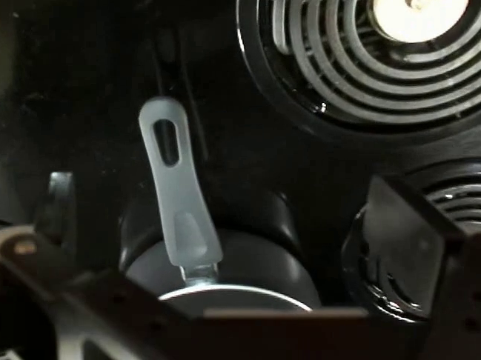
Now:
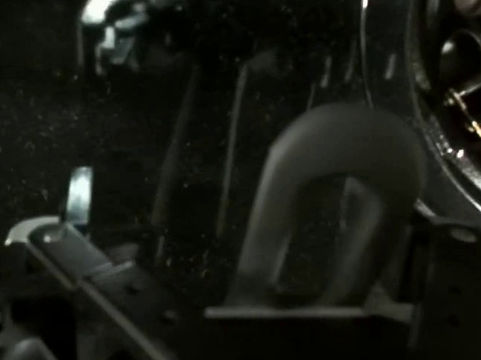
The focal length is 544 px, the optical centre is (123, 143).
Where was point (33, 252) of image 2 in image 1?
on the gripper
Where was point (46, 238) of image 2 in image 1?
on the gripper
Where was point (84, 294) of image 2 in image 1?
on the gripper
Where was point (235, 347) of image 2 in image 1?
on the gripper
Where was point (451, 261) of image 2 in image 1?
on the gripper
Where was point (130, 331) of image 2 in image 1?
on the gripper
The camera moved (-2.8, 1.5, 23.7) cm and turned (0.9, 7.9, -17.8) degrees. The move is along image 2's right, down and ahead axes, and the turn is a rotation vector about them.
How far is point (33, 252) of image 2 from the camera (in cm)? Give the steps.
Same point in image 1: it moves with the camera, so can't triangulate
Estimated depth ≈ 11.4 cm
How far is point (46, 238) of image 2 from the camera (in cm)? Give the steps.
Same point in image 1: it moves with the camera, so can't triangulate
Estimated depth ≈ 11.7 cm
